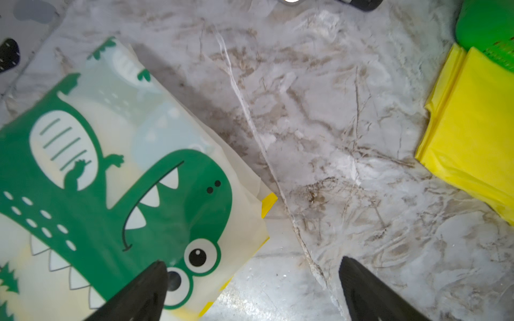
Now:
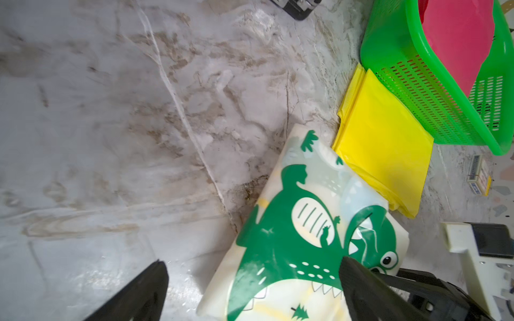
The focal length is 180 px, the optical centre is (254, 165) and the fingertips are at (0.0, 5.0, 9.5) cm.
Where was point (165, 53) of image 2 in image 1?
[235, 64]
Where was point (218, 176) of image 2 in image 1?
[281, 175]
